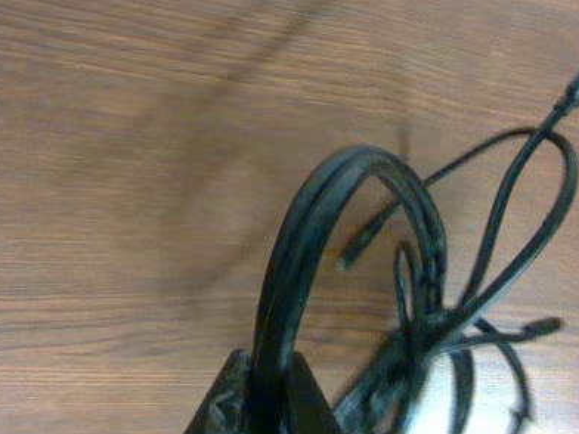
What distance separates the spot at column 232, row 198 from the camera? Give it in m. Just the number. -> 0.306
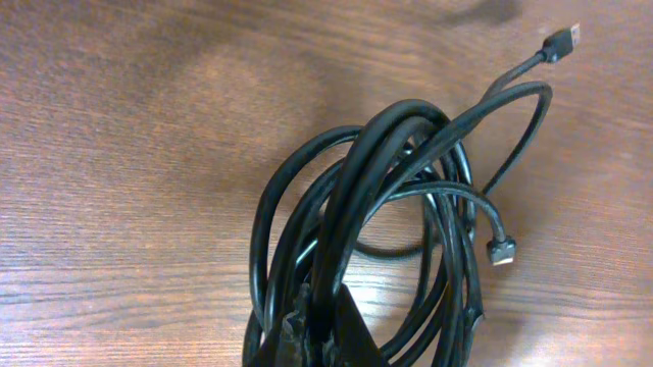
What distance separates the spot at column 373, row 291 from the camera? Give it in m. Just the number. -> 0.231
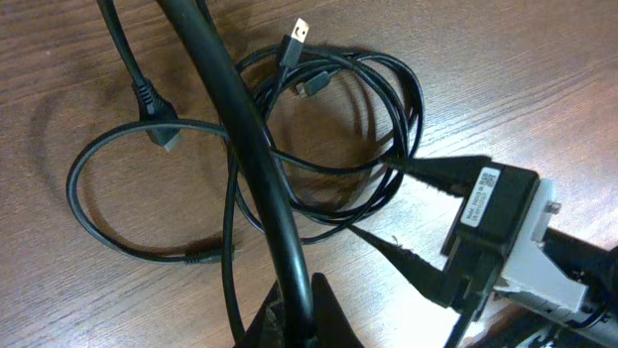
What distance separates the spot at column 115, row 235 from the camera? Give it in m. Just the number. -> 0.236
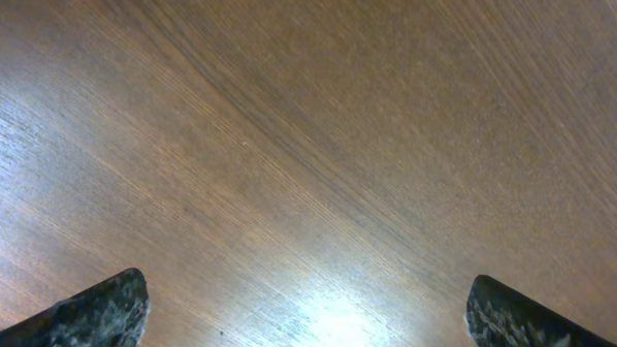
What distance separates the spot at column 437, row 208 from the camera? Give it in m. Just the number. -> 0.309
